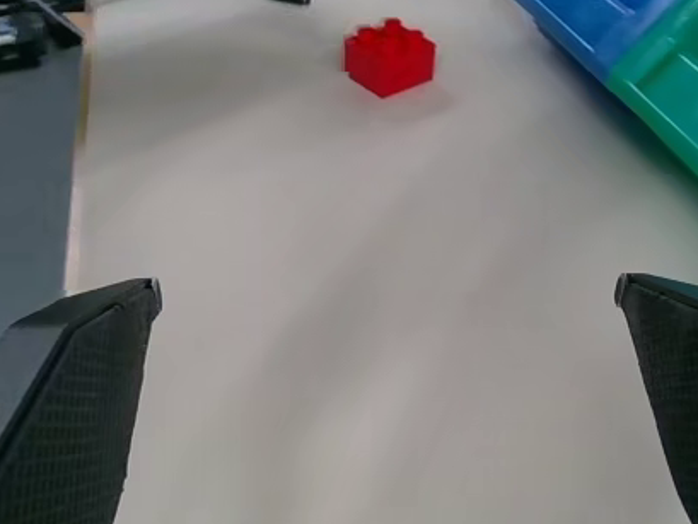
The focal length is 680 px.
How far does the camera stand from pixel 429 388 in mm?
187

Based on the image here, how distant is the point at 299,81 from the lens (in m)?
0.314

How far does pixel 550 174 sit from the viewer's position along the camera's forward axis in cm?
25.8

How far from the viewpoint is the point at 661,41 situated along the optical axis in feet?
0.808

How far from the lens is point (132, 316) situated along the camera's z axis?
8.9 cm

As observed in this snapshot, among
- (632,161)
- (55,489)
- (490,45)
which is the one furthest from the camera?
(490,45)

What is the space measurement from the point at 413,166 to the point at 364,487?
0.454ft

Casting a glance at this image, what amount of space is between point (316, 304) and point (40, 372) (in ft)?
0.477

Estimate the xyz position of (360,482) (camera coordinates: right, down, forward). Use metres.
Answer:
(0.003, 0.054, 0.167)

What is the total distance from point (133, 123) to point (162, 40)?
78mm

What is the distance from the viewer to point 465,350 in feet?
0.647

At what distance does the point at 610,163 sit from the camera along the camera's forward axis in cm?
26.4

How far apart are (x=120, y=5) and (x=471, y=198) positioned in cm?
24.5

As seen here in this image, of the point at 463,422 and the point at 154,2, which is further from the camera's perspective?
the point at 154,2

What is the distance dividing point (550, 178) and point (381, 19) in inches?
6.14

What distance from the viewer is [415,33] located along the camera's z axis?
0.990ft

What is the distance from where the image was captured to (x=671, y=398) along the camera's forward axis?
8.7 centimetres

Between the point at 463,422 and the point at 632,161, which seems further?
the point at 632,161

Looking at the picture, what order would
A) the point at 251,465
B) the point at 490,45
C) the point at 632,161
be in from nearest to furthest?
1. the point at 251,465
2. the point at 632,161
3. the point at 490,45

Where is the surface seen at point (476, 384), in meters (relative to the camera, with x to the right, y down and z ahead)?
(0.035, 0.034, 0.188)

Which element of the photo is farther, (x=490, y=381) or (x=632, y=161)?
(x=632, y=161)

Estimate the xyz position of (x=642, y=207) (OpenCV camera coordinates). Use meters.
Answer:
(0.106, -0.020, 0.242)
